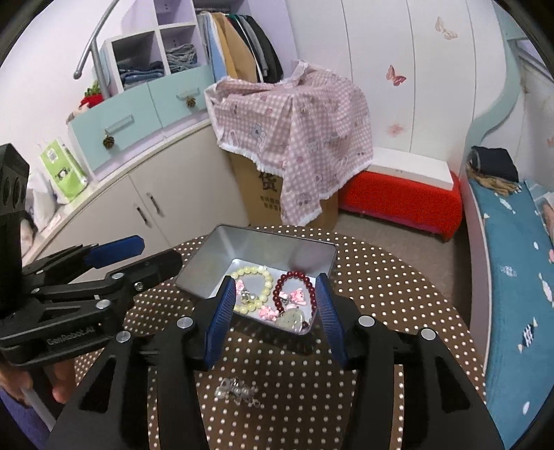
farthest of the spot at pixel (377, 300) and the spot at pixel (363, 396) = The spot at pixel (377, 300)
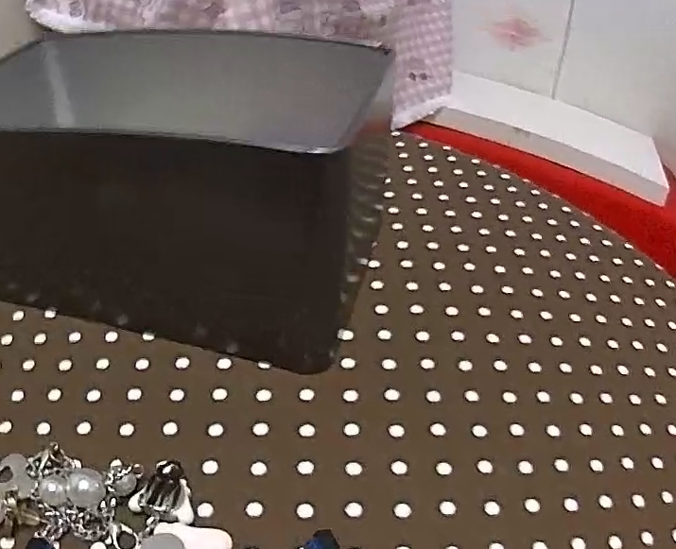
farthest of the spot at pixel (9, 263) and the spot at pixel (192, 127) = The spot at pixel (9, 263)
